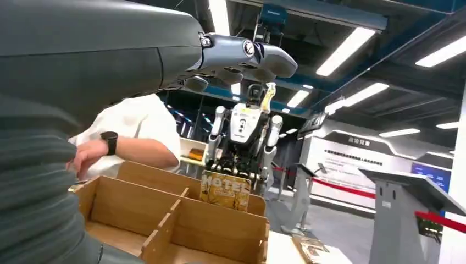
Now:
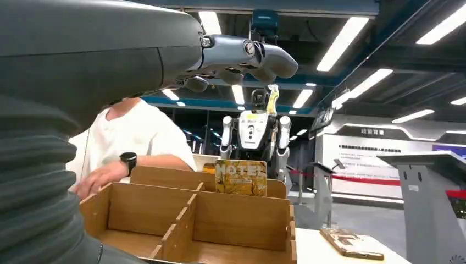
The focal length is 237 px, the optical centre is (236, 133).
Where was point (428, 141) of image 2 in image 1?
[409, 159]
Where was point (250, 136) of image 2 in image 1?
[240, 130]
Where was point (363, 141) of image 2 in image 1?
[349, 149]
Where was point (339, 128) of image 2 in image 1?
[328, 134]
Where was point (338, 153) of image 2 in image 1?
[323, 157]
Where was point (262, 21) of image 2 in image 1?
[271, 16]
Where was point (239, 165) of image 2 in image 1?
[225, 179]
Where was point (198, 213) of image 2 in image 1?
[179, 217]
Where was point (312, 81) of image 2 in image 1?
[309, 83]
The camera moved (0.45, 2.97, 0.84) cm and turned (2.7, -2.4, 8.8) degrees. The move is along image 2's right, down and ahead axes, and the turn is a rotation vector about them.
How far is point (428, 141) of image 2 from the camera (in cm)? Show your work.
In image 1: (409, 159)
Lens distortion: small
Corrected for the turn = (409, 159) rotated by (-2.7, 2.4, -8.8) degrees = (428, 143)
Disparity in y = 143 - 141 = 2 px, too small to triangulate
Depth ≈ 565.4 cm
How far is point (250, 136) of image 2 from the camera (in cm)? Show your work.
In image 1: (240, 130)
Lens distortion: small
Corrected for the turn = (240, 130) rotated by (-2.7, 2.4, -8.8) degrees = (250, 140)
Disparity in y = 140 - 136 = 4 px, too small to triangulate
Depth ≈ 210.0 cm
